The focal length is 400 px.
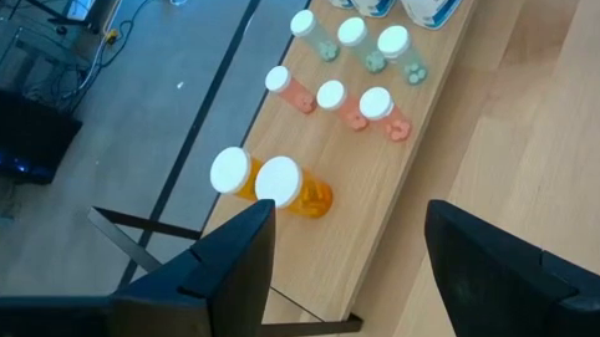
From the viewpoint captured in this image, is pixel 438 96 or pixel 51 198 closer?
pixel 438 96

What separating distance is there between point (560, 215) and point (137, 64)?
8.364 ft

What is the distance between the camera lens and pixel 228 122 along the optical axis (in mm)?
1868

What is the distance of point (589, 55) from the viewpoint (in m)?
0.341

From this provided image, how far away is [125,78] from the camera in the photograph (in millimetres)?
2482

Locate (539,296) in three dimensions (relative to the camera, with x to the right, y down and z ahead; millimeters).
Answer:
(36, 19, 60)

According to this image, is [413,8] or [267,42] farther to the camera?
[267,42]

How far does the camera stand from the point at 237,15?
210.7cm

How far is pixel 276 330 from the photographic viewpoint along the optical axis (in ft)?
0.894

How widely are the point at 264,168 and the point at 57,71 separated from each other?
3.006 m

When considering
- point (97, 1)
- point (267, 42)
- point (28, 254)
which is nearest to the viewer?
point (267, 42)

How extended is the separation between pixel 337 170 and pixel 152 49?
2.342 metres

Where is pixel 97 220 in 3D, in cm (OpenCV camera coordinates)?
(-17.1, 4.4, 34.7)

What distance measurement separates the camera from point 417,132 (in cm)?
36.2

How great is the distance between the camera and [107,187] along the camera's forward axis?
220.3cm

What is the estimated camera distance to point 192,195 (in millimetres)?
1833

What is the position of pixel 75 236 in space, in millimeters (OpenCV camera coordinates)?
(-1208, 367, 2210)

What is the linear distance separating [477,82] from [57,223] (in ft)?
8.319

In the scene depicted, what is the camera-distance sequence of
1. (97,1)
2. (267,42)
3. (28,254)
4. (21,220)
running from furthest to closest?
(97,1), (21,220), (28,254), (267,42)

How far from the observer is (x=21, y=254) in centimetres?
245.6

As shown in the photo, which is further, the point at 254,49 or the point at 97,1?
the point at 97,1

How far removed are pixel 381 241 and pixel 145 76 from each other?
2294 mm

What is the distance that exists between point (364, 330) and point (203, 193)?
1.506 m
